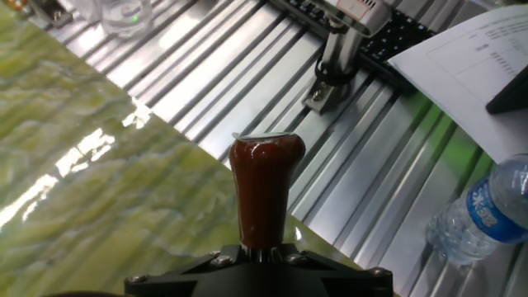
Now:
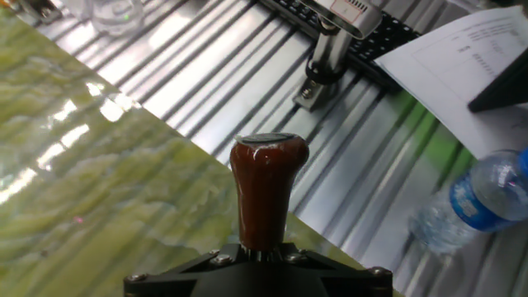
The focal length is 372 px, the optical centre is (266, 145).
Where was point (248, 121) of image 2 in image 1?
[257, 125]
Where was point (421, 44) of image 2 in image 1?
[436, 42]
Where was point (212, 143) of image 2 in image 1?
[219, 147]
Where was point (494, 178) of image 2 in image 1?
[515, 185]
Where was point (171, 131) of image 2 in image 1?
[178, 136]
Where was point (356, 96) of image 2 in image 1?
[369, 98]
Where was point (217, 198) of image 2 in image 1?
[224, 205]
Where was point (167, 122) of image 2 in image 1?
[175, 126]
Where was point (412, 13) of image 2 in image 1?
[427, 12]
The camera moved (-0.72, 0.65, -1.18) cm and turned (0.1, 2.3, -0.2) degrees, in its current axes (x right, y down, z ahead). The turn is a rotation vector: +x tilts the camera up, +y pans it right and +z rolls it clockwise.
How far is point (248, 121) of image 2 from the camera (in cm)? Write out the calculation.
Match in image 1: (257, 125)
Lens distortion: small
Without the rotation = (257, 125) rotated by (-0.1, -2.3, 0.2) degrees = (242, 126)
Shift in x = 242 - 248 = -6 px, too small to triangulate
Depth by eye ~ 47.3 cm
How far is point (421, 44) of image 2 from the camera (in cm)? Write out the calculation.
Match in image 1: (436, 42)
Lens distortion: small
Without the rotation = (436, 42) rotated by (-0.1, -2.3, 0.2) degrees = (419, 45)
Shift in x = 419 - 421 = -2 px, too small to triangulate
Depth by eye ~ 50.9 cm
